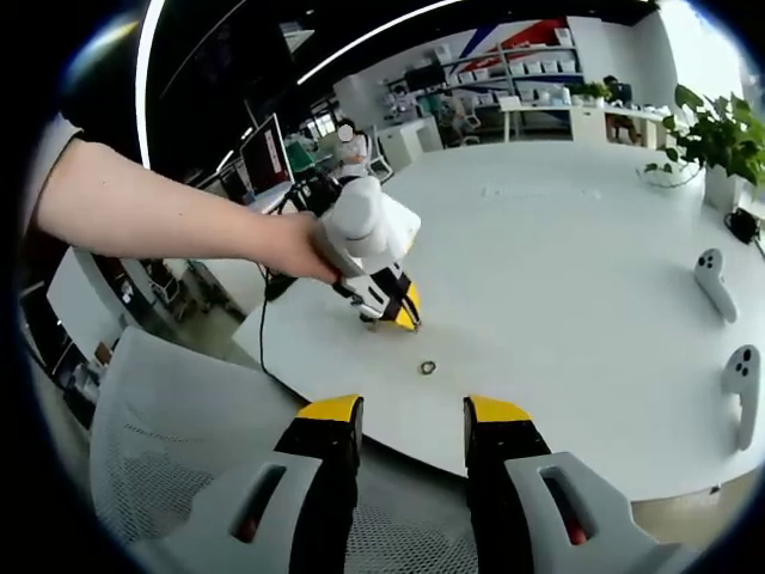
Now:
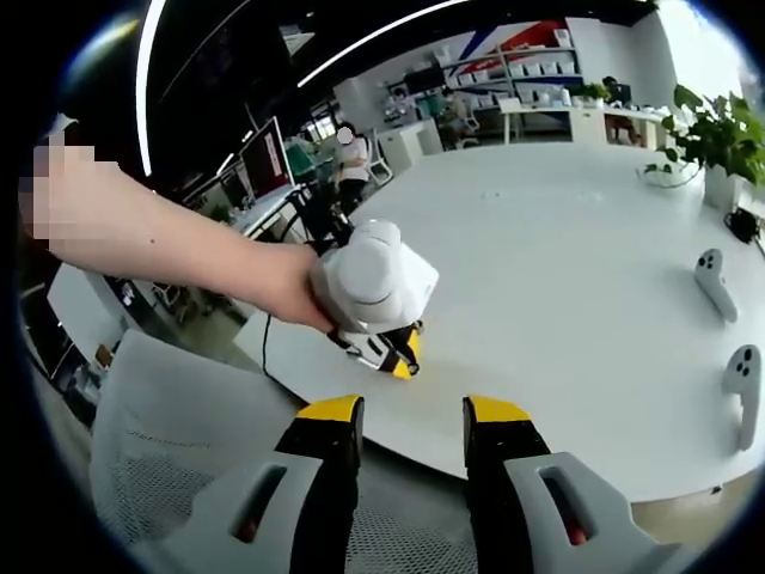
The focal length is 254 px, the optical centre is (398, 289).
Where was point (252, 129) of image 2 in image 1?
[252, 126]
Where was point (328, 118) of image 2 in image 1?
[328, 116]
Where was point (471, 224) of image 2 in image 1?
[471, 220]
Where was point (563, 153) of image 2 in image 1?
[563, 151]
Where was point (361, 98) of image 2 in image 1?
[361, 96]
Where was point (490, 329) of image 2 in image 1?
[490, 325]
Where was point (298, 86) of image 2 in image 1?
[298, 83]
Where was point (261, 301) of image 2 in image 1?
moved
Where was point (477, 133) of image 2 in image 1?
[477, 131]
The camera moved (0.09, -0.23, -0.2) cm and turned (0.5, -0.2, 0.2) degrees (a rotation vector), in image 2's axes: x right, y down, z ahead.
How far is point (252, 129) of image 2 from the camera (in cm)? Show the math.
Match in image 1: (252, 126)
Lens distortion: too large to triangulate
Depth ≈ 333.8 cm
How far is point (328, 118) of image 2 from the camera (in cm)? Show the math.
Match in image 1: (328, 116)
Lens distortion: too large to triangulate
Depth ≈ 381.1 cm
